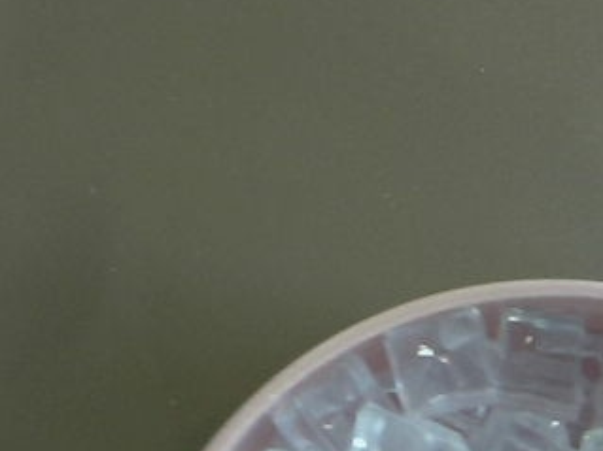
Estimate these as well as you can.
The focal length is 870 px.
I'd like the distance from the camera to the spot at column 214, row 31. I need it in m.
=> About 0.295 m
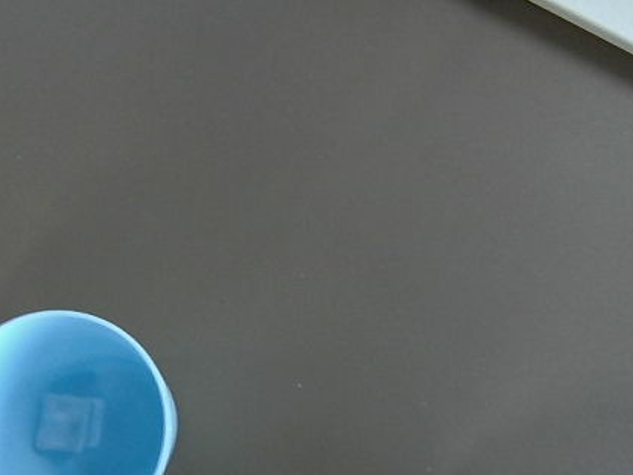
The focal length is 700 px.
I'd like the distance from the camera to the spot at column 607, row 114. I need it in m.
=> About 0.342 m
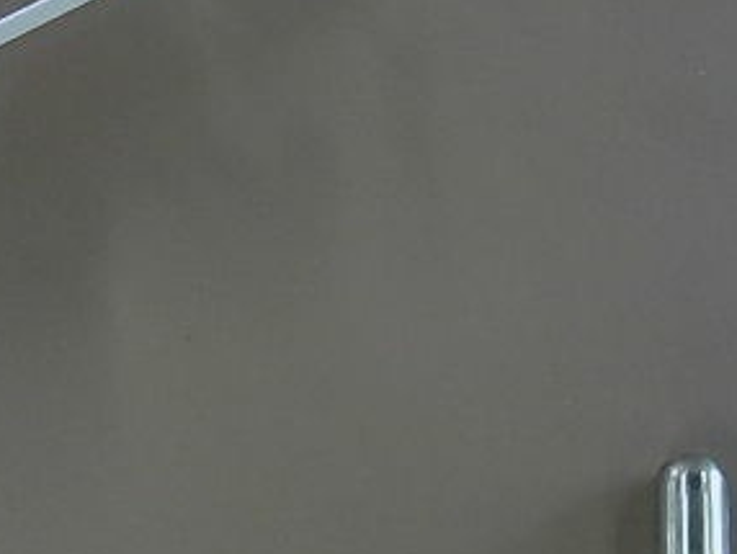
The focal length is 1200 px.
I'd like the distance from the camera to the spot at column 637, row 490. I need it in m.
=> About 0.412 m
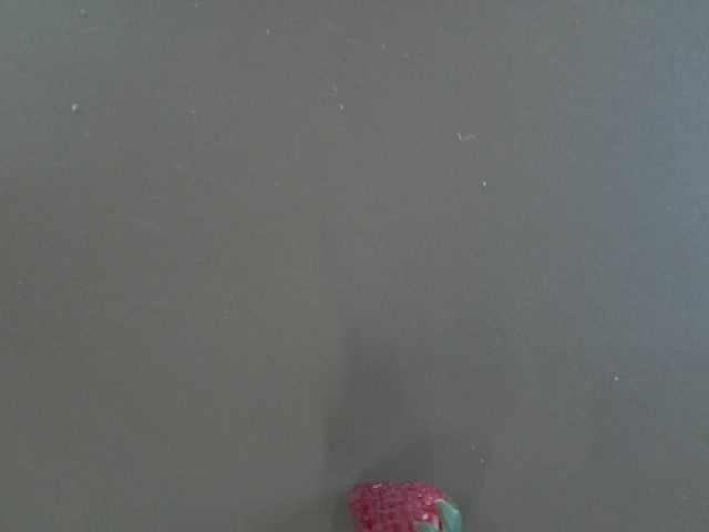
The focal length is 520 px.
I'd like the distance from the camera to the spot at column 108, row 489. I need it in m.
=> About 0.175 m
